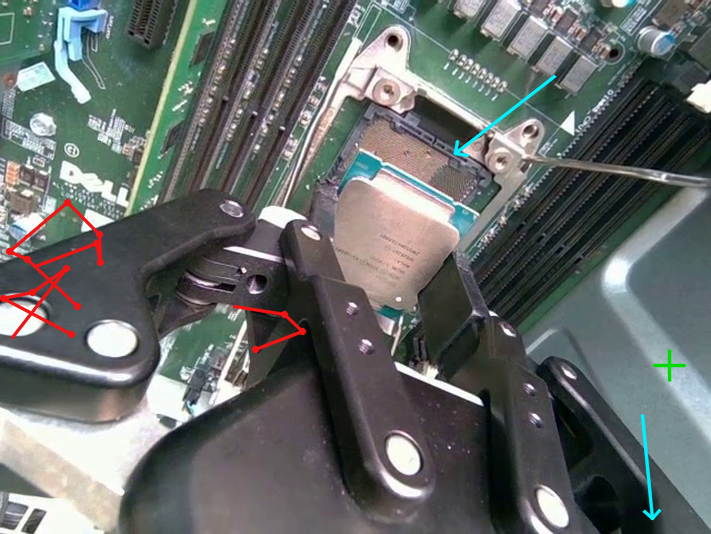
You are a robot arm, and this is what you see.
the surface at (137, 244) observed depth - 3 in.
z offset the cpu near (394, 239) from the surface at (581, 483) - 2 in.
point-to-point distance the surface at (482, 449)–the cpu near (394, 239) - 3 in.
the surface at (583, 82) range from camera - 5 in.
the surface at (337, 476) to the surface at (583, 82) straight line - 5 in.
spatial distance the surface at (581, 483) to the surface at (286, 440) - 3 in.
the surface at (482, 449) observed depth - 3 in.
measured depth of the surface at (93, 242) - 3 in.
